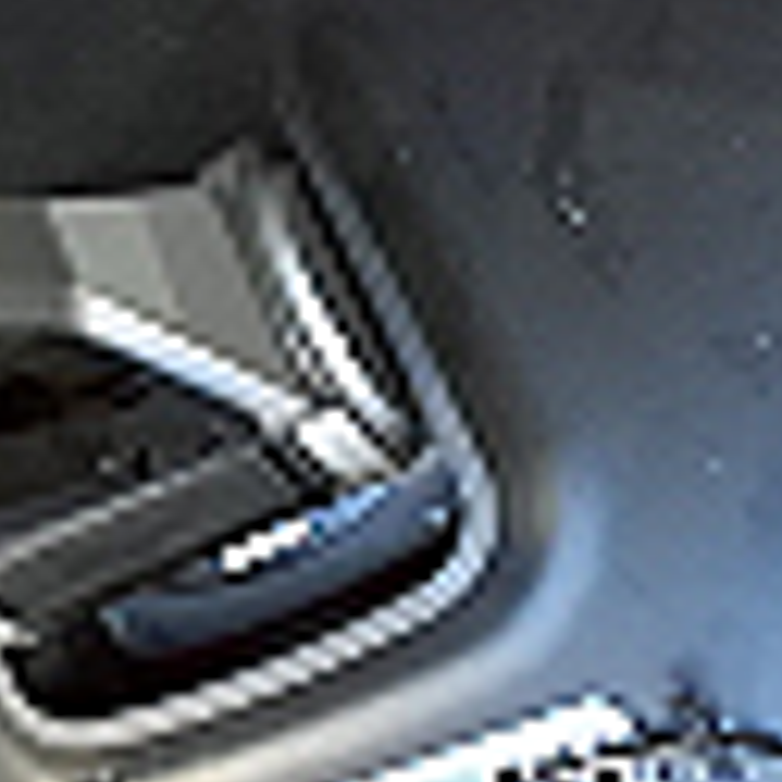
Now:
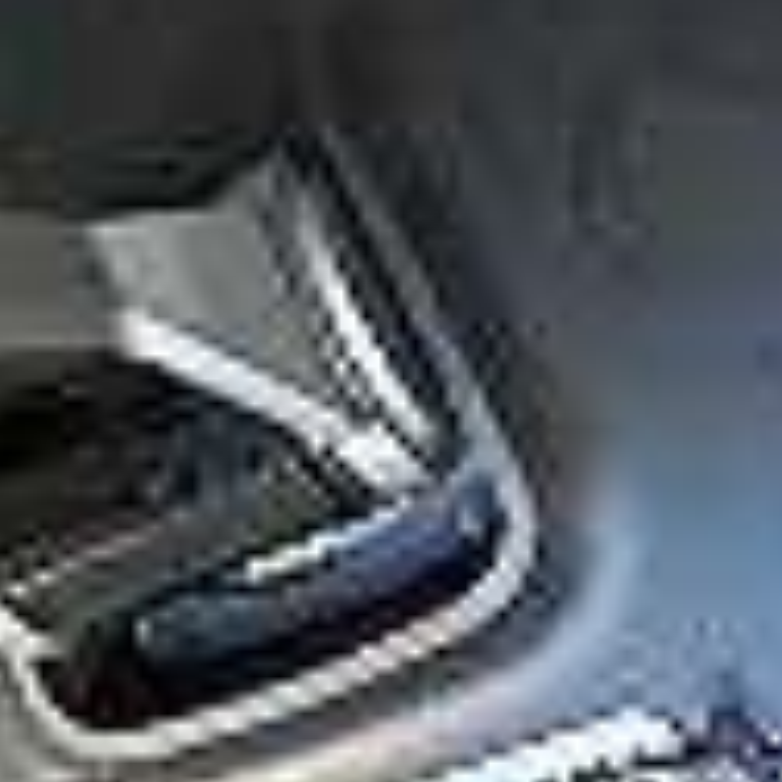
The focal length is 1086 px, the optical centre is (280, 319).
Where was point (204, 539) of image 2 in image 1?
[169, 527]
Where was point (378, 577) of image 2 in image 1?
[352, 564]
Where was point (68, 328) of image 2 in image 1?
[17, 304]
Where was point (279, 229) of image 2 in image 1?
[242, 217]
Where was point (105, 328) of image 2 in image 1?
[56, 305]
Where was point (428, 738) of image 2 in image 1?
[391, 726]
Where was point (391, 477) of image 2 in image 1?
[353, 465]
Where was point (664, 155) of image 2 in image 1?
[626, 146]
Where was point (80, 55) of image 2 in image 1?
[57, 50]
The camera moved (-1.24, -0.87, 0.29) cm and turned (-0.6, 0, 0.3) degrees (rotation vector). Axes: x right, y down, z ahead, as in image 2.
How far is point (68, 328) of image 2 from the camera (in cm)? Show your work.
Match in image 1: (17, 304)
Lens distortion: small
With the camera's turn undone = (17, 304) rotated by (0.6, 0, -0.3) degrees = (17, 294)
Disparity in x = 17 - 68 = -51 px
Pixels from centre = 17 - 280 = -263 px
Depth = (focal length * move right - pixels from centre * move ahead) / disparity = (1086 * (-1.24) - (-263) * 0.29) / (-51) = (-1346.64 - (-76.27)) / (-51) = -1270.37 / (-51) = 24.9 cm
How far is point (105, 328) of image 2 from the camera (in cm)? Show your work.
Match in image 1: (56, 305)
Lens distortion: small
With the camera's turn undone = (56, 305) rotated by (0.6, 0, -0.3) degrees = (56, 295)
Disparity in x = 56 - 105 = -49 px
Pixels from centre = 56 - 280 = -224 px
Depth = (focal length * move right - pixels from centre * move ahead) / disparity = (1086 * (-1.24) - (-224) * 0.29) / (-49) = (-1346.64 - (-64.96)) / (-49) = -1281.68 / (-49) = 26.2 cm
